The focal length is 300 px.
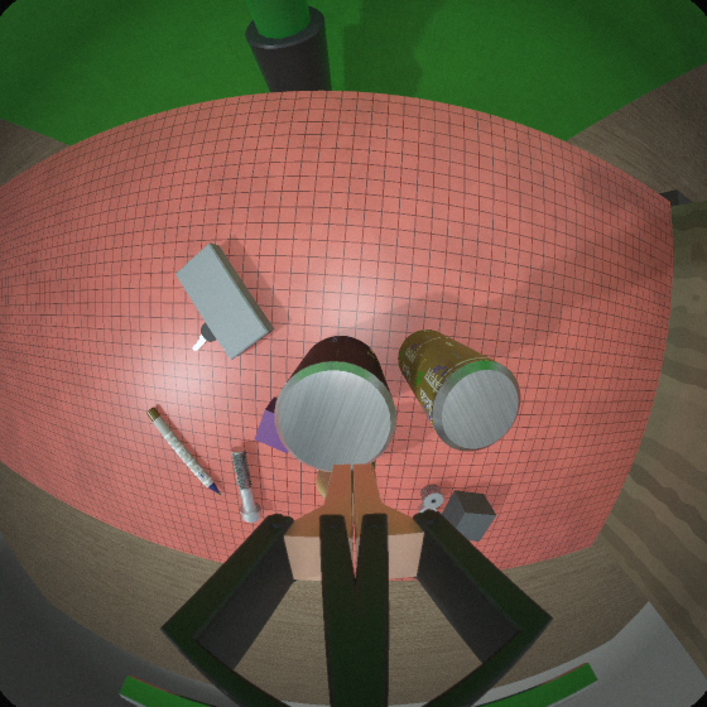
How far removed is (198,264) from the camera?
23.7cm

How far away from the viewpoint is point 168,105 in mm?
436

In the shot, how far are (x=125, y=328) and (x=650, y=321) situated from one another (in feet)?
2.158

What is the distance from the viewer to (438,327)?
274 mm

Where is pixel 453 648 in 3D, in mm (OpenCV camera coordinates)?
(768, 2255, 1450)

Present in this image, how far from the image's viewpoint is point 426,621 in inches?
52.25

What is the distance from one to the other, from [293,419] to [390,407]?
0.058m

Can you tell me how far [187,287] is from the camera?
241mm

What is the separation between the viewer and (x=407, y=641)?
1.391 meters

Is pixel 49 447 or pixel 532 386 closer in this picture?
pixel 532 386

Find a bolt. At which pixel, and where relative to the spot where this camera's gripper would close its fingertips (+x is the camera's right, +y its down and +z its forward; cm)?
[245,486], offset (-11.5, 9.2, 18.3)

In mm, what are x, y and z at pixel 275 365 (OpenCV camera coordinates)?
(-73, 11, 281)

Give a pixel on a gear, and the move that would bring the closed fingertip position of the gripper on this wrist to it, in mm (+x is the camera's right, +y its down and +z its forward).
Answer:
(432, 496), offset (85, 103, 186)

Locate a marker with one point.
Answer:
[181,450]

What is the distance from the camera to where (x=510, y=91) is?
0.369 metres

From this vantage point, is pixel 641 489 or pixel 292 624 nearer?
pixel 641 489

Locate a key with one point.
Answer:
(203, 337)

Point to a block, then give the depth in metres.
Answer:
[224, 301], 0.244 metres

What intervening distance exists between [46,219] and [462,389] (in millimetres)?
538

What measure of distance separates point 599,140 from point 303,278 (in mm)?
1526

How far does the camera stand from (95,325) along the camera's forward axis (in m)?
0.271

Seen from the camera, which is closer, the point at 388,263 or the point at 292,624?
the point at 388,263

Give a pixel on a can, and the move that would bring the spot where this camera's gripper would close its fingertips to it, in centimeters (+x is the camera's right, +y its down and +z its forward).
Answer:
(336, 407), offset (-0.9, -1.9, 6.6)
